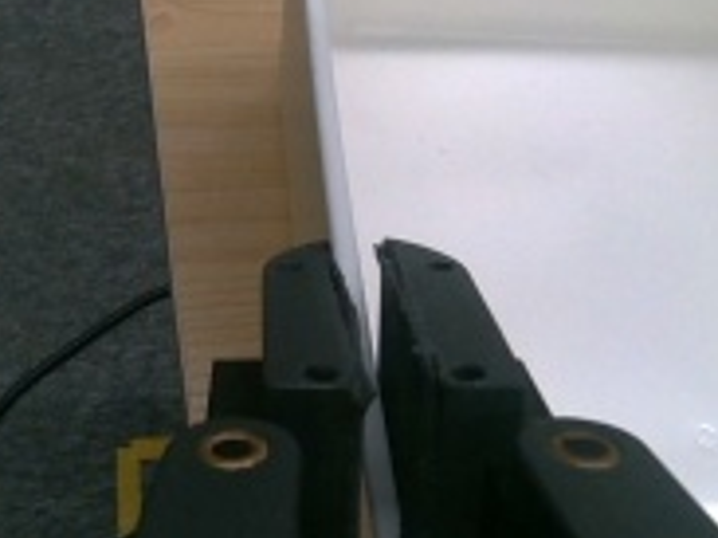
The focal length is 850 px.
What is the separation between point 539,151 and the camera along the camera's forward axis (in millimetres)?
244

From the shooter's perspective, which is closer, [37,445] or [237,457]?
[237,457]

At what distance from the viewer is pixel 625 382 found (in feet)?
0.69

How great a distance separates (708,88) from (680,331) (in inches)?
3.36

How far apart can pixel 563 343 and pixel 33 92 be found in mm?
918

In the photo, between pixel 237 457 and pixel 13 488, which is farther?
pixel 13 488

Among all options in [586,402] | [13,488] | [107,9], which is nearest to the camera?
[586,402]

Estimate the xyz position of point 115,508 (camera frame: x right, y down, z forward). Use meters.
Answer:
(-0.225, 0.221, 0.766)

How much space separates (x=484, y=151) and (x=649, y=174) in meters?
0.05

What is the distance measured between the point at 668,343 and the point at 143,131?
863 mm

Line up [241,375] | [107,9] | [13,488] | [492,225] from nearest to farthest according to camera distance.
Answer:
[241,375], [492,225], [13,488], [107,9]

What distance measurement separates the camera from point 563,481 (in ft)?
0.22

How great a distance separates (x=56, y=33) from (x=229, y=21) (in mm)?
887

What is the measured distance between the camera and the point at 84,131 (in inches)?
38.37

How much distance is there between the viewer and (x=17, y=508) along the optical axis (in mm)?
747

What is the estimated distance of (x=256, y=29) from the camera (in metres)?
0.25

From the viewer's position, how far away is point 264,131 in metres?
0.23

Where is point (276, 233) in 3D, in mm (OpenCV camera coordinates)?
(-21, -9, 216)

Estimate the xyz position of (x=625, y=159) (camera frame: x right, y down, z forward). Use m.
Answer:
(0.074, -0.031, 0.247)

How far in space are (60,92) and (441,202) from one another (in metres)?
0.88

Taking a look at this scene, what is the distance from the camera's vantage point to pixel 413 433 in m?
0.08

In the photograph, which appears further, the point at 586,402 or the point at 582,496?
the point at 586,402

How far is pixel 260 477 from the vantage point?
66 millimetres
